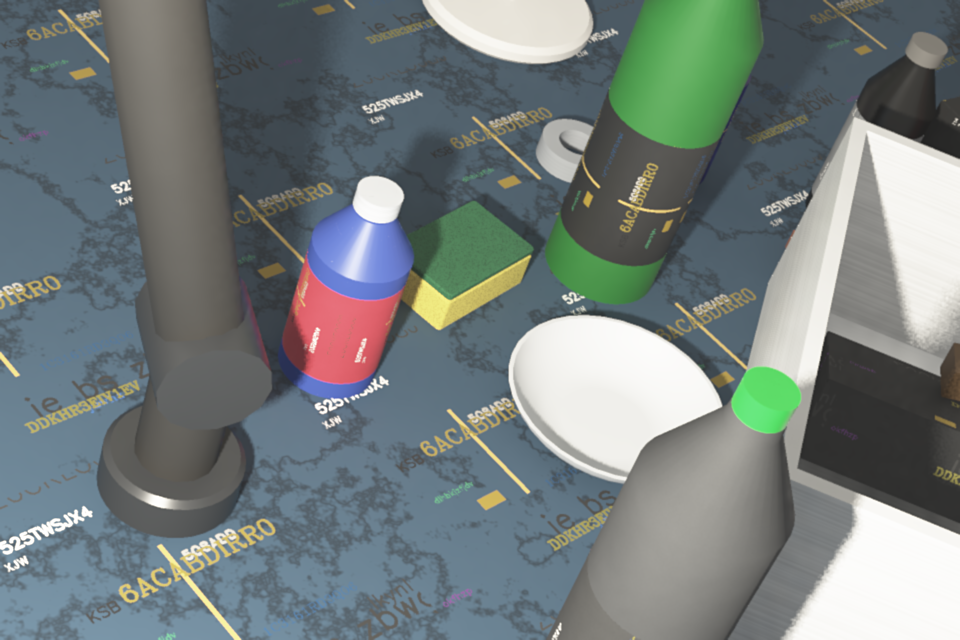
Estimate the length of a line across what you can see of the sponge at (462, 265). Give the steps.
True size ≈ 7.1 cm
Edges: (436, 220), (484, 303)
Apparent size = √((484 - 436)² + (303 - 220)²) = 96 px
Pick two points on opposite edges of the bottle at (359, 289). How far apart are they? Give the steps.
True size ≈ 6.6 cm
Edges: (302, 270), (398, 302)
Apparent size = √((398 - 302)² + (302 - 270)²) = 101 px
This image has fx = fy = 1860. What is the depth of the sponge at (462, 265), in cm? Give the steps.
Depth = focal length × true size / apparent size = 1860 × 7.1 / 96 = 137.6 cm
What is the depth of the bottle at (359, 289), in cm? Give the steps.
Depth = focal length × true size / apparent size = 1860 × 6.6 / 101 = 121.5 cm
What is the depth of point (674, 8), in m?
1.265
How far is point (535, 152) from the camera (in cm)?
153.0
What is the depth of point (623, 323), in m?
1.354
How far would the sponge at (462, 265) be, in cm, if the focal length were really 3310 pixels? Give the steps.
Depth = focal length × true size / apparent size = 3310 × 7.1 / 96 = 244.8 cm
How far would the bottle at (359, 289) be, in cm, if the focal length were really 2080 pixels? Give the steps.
Depth = focal length × true size / apparent size = 2080 × 6.6 / 101 = 135.9 cm
